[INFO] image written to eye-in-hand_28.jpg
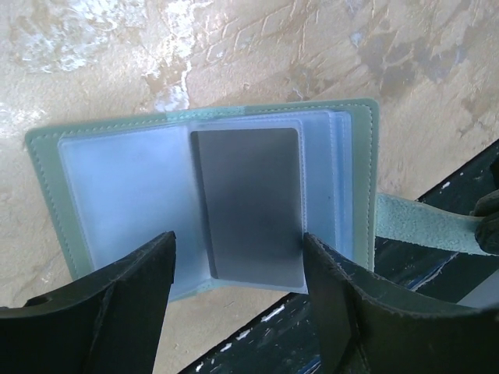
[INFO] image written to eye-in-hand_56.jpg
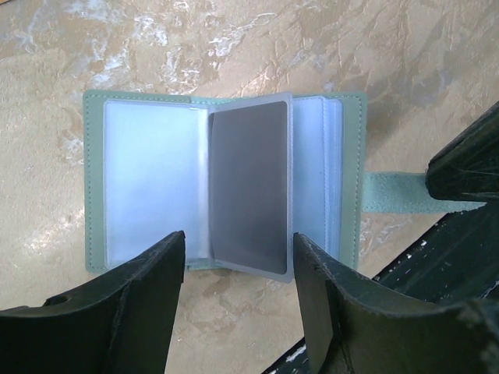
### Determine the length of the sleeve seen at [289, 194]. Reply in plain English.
The estimated length of the sleeve seen at [289, 194] is 89 mm.

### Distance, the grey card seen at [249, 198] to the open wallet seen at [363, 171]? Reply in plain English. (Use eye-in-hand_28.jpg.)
Between the grey card seen at [249, 198] and the open wallet seen at [363, 171], the distance is 53 mm.

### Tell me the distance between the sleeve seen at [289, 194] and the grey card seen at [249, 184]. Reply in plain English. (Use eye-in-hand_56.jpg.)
The segment joining the sleeve seen at [289, 194] and the grey card seen at [249, 184] has a length of 25 mm.

